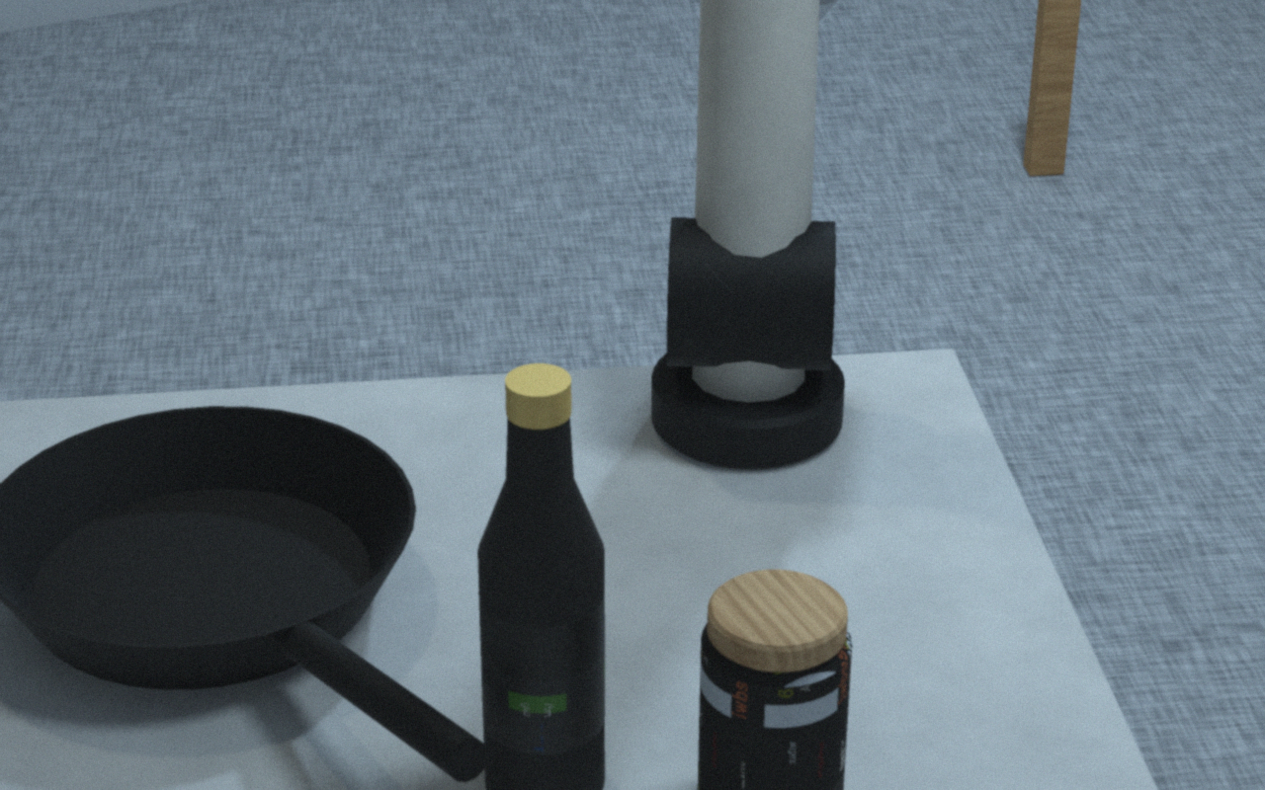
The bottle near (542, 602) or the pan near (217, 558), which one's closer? bottle
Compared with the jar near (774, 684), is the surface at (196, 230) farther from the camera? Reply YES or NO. YES
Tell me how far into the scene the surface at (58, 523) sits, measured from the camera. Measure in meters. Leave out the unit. 1.43
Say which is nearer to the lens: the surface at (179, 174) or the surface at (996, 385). surface at (996, 385)
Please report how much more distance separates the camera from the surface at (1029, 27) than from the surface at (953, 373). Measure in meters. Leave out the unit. 2.55
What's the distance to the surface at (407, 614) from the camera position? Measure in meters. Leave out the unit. 1.38
